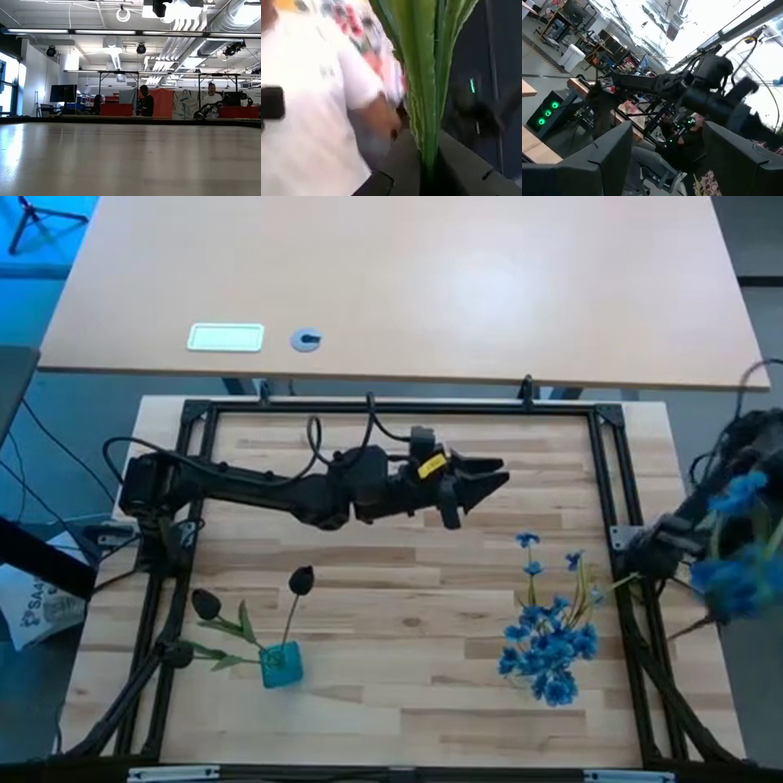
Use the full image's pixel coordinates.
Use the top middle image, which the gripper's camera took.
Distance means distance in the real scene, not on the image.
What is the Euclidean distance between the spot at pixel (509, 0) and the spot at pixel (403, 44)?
265.7 cm
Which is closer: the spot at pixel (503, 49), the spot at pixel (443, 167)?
the spot at pixel (443, 167)
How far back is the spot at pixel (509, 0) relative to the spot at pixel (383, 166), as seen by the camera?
238.6 cm
